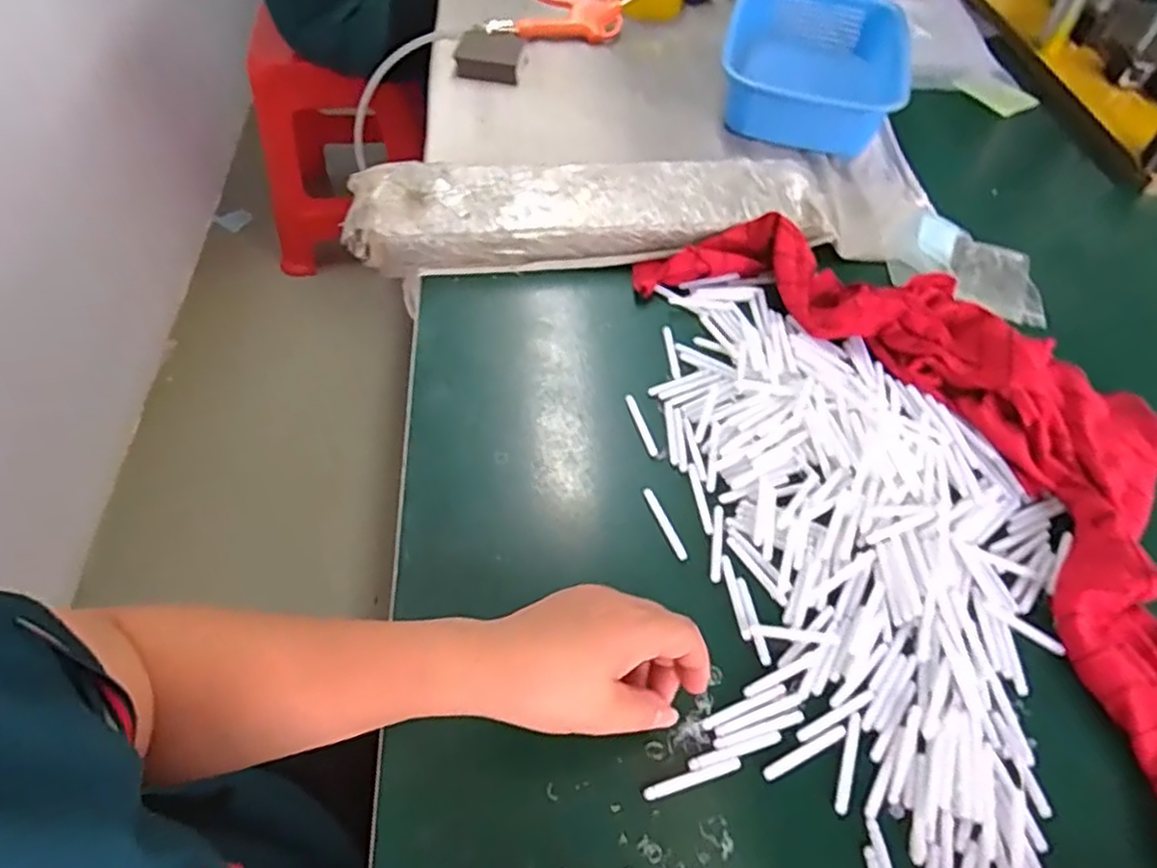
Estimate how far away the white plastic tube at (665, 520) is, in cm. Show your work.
Edge pixels: (644, 488), (685, 561)
Physical size ≈ 6.0 cm
Size in the image = √((685 - 644)² + (561 - 488)²) = 84 px
Focal length ≈ 700 px
Depth = focal length · physical size / size in the image = 700 · 6.0 / 84 = 50.0 cm
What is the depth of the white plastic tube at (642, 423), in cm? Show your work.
Edge pixels: (627, 395), (656, 458)
Physical size ≈ 5.6 cm
Size in the image = √((656 - 627)² + (458 - 395)²) = 69 px
Depth = focal length · physical size / size in the image = 700 · 5.6 / 69 = 56.8 cm
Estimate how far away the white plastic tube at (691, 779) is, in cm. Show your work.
Edge pixels: (643, 797), (740, 761)
Physical size ≈ 6.0 cm
Size in the image = √((740 - 643)² + (797 - 761)²) = 103 px
Depth = focal length · physical size / size in the image = 700 · 6.0 / 103 = 40.8 cm
